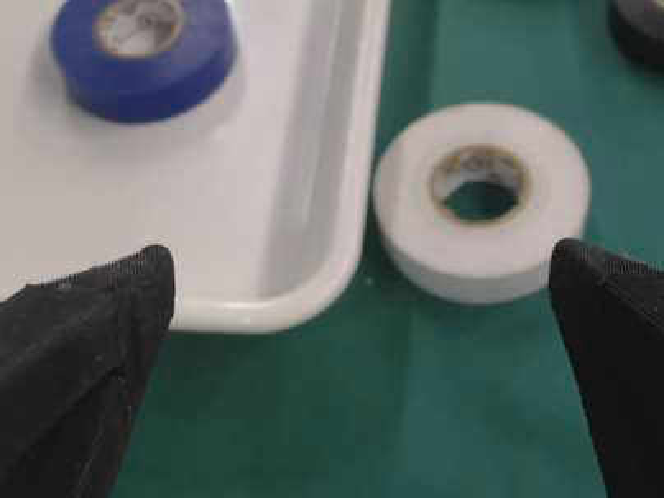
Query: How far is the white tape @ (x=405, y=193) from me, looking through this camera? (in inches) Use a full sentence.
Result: The camera is separated from the white tape @ (x=405, y=193) by 14.7in.
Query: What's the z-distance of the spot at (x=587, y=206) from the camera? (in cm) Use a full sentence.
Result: Relative to the camera, the spot at (x=587, y=206) sits at a depth of 36.1cm.
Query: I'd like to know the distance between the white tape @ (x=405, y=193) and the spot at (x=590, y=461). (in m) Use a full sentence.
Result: The real-world distance between the white tape @ (x=405, y=193) and the spot at (x=590, y=461) is approximately 0.111m.
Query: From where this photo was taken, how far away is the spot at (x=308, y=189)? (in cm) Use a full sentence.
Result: The camera sees the spot at (x=308, y=189) at a depth of 40.1cm.
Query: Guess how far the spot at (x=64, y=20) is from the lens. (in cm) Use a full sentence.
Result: The spot at (x=64, y=20) sits 43.2cm from the camera.
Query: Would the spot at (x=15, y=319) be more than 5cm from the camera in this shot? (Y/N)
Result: Y
